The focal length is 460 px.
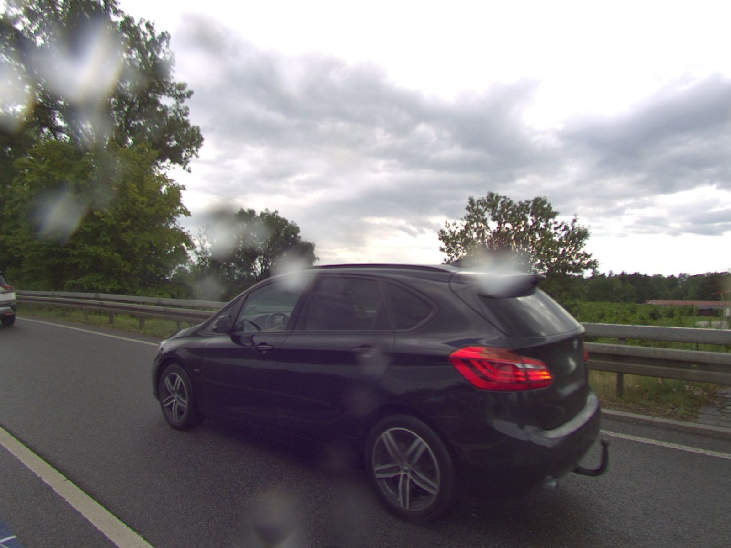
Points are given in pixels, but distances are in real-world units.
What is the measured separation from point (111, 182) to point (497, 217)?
2394 cm

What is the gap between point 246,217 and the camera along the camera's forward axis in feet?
132

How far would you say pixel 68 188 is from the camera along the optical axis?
2329 cm

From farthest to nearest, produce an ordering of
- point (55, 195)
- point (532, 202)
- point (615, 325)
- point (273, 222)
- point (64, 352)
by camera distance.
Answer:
point (273, 222), point (532, 202), point (55, 195), point (64, 352), point (615, 325)

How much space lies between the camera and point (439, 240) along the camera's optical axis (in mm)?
30515

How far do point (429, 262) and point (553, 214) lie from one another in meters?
24.5

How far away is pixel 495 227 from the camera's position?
28329 mm

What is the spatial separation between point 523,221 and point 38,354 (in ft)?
77.7

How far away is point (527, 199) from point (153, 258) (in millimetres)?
22965

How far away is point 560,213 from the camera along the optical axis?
2521 centimetres

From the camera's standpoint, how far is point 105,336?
36.5 ft

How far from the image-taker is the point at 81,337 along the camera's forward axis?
10868 mm

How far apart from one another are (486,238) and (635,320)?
87.7ft

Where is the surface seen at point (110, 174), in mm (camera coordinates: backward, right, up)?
(-24495, -14286, 5405)

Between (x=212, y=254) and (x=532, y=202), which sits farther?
(x=212, y=254)

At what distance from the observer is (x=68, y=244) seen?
72.0 feet

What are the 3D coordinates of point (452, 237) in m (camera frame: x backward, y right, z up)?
(-31.24, 5.80, 2.38)

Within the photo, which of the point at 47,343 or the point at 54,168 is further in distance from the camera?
the point at 54,168

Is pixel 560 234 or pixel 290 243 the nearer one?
pixel 560 234

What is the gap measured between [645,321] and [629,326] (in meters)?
0.08

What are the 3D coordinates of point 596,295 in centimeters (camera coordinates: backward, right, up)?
(-230, 111, -10)

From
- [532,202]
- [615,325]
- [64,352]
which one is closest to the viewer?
[615,325]

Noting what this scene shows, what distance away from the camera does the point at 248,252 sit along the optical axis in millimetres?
38773
